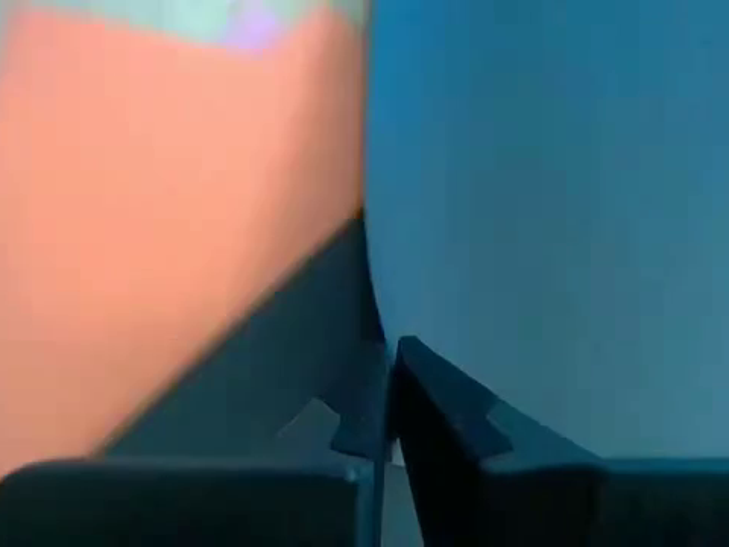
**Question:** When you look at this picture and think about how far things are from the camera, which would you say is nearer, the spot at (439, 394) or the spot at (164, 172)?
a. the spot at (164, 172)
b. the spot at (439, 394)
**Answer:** b. the spot at (439, 394)

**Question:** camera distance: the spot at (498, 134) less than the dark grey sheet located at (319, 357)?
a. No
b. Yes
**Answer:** a. No

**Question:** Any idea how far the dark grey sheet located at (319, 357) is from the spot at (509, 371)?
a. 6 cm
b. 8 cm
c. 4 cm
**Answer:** a. 6 cm

